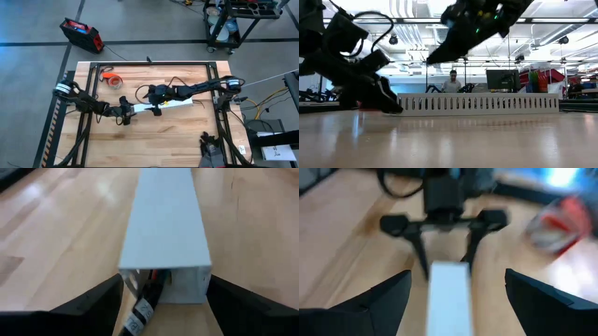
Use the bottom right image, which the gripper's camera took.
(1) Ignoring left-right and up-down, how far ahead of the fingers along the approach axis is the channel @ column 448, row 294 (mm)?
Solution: 62 mm
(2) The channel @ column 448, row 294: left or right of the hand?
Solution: Left
